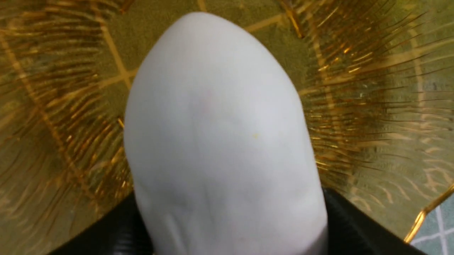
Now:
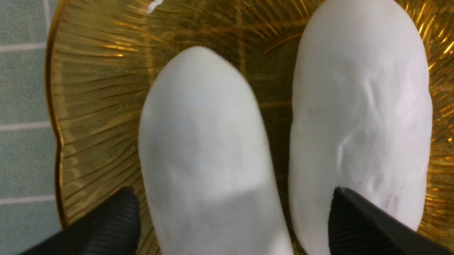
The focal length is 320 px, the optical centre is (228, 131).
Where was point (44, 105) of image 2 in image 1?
out of view
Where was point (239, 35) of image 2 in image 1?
[91, 0]
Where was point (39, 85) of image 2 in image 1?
out of view
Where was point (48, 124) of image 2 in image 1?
out of view
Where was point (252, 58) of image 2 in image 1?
[113, 22]
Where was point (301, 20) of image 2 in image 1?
out of view
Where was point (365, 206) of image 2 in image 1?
on the gripper
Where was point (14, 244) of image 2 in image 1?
out of view
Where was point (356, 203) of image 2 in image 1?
on the gripper
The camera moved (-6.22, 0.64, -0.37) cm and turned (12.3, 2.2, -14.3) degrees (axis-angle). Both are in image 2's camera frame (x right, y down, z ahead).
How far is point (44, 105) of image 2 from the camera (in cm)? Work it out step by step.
Match in image 1: out of view, so can't triangulate
Estimated depth ≈ 16.6 cm
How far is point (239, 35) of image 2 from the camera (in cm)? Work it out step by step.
Match in image 1: (91, 0)
Lens distortion: small
Without the rotation = (91, 0) rotated by (-12.3, -2.2, 14.3) degrees = (113, 44)
Shift in x = 113 - 239 = -126 px
Pixels from centre = 113 - 228 = -115 px
Depth = (focal length × move right - pixels from centre × move ahead) / shift = (320 × (-6.22) - (-115) × (-0.37)) / (-126) = (-1990.4 - 42.55) / (-126) = -2032.95 / (-126) = 16.1 cm
